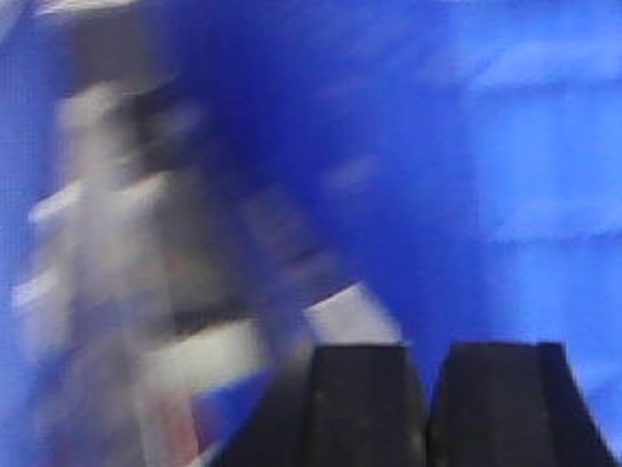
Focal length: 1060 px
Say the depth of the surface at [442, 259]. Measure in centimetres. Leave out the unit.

37.6

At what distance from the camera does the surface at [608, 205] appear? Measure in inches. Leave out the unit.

13.3

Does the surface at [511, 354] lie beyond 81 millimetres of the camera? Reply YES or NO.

YES

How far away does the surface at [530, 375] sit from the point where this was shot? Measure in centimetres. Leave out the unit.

10.5

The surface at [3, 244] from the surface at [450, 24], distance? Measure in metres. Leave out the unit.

0.148

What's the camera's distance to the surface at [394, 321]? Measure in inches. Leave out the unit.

17.6

